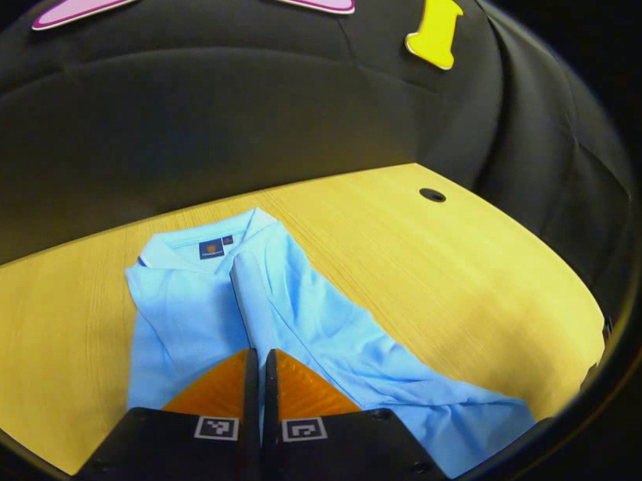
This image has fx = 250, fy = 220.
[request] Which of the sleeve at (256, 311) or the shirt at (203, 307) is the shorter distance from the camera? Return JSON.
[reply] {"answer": "sleeve"}
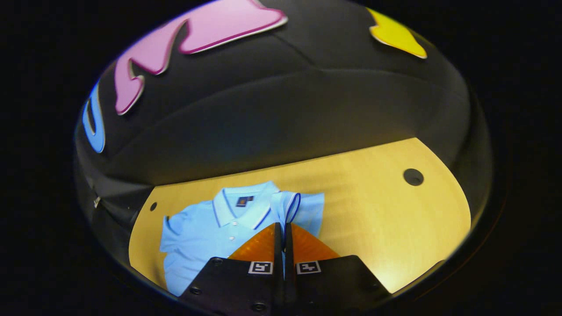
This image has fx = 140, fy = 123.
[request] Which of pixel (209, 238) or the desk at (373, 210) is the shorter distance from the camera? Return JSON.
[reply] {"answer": "desk at (373, 210)"}
